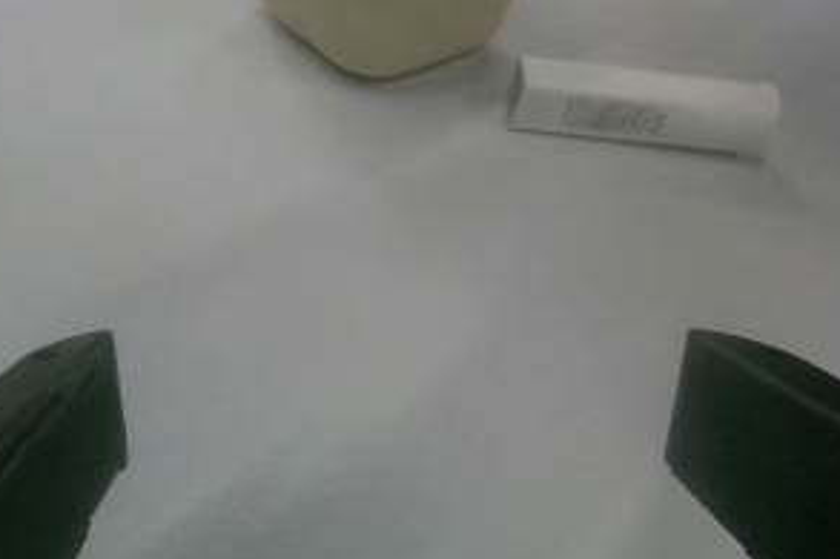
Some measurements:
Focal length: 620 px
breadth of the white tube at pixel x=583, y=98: 23mm
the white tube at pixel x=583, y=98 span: 91mm
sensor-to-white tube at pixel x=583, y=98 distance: 212mm
